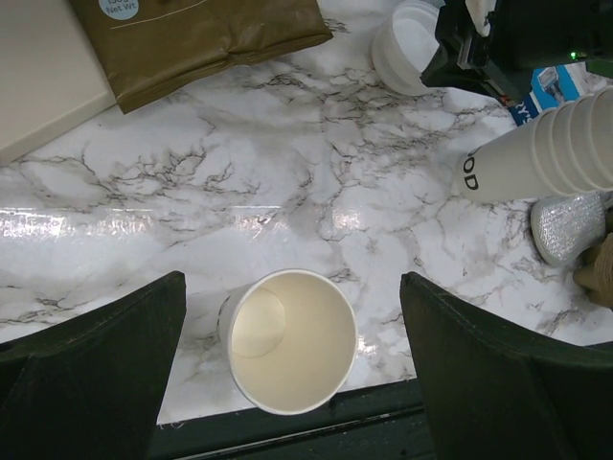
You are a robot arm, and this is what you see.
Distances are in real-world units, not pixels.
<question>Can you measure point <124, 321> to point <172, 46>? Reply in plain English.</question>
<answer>The straight-line distance between point <124, 321> and point <172, 46> is 0.257 meters.</answer>
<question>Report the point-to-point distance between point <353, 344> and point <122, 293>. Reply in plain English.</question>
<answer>Point <122, 293> lies at a distance from point <353, 344> of about 0.186 meters.</answer>
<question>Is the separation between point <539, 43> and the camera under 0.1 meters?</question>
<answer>Nope.</answer>
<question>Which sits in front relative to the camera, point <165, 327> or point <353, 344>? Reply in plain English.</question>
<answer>Of point <165, 327> and point <353, 344>, the shallower in depth is point <165, 327>.</answer>
